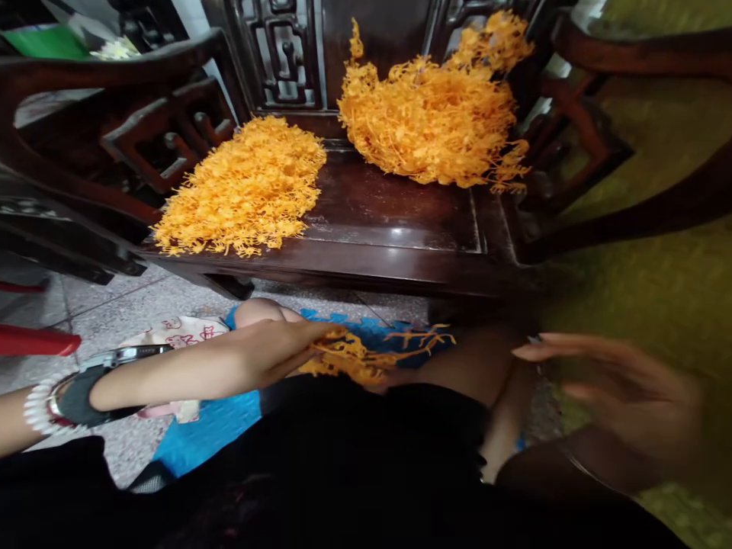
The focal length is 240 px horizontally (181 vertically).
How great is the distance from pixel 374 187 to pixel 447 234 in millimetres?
193

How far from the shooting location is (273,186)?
36.8 centimetres

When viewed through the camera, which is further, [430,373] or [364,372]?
[430,373]

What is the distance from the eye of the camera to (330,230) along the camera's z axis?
400mm

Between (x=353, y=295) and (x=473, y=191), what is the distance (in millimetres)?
430

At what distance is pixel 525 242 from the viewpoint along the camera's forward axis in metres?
0.362

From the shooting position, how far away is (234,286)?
22.86 inches

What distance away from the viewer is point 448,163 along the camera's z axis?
1.368ft

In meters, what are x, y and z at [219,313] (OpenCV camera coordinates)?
(-0.416, 0.145, 0.638)

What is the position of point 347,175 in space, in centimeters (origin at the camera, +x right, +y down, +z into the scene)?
(-3.9, -27.4, 49.5)

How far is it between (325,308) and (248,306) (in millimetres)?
204

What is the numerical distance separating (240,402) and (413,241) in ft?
1.896

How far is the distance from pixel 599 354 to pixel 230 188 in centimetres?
45.5

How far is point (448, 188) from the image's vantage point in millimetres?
473

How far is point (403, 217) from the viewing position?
425mm

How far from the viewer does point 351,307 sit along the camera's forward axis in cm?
66.7

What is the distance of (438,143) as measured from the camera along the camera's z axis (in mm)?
410

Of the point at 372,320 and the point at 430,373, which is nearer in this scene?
the point at 430,373

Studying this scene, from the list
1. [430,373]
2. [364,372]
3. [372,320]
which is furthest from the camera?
[372,320]

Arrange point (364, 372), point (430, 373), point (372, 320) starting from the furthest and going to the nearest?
point (372, 320), point (430, 373), point (364, 372)

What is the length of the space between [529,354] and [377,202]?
36.7 cm

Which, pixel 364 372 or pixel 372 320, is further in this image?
pixel 372 320

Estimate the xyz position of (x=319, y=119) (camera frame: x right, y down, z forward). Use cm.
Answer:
(-11.0, -47.8, 54.0)
